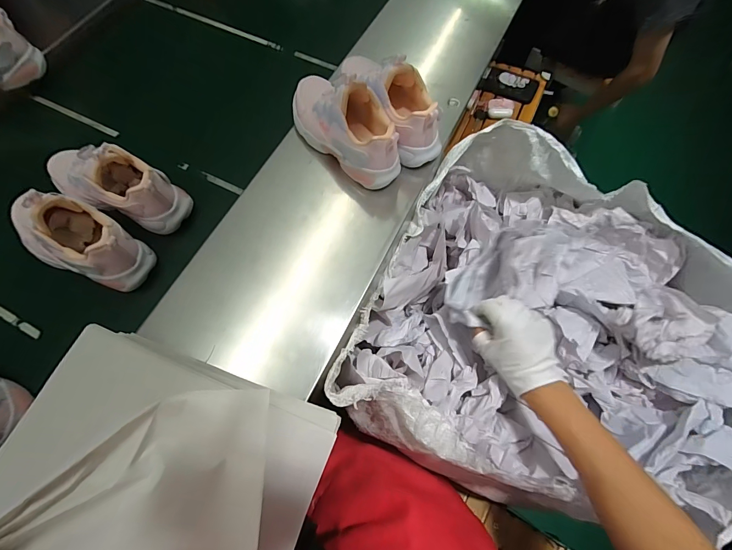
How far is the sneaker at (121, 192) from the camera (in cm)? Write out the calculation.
Edges: (54, 154), (191, 213)
Actual span across the view ≈ 21.1 cm
Span in pixels = √((191 − 54)² + (213 − 154)²) = 149 px
Focal length ≈ 360 px
Depth = focal length × actual span / span in pixels = 360 × 21.1 / 149 = 51.0 cm
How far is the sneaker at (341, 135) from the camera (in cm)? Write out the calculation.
Edges: (296, 85), (401, 169)
Actual span across the view ≈ 19.3 cm
Span in pixels = √((401 − 296)² + (169 − 85)²) = 134 px
Depth = focal length × actual span / span in pixels = 360 × 19.3 / 134 = 51.9 cm
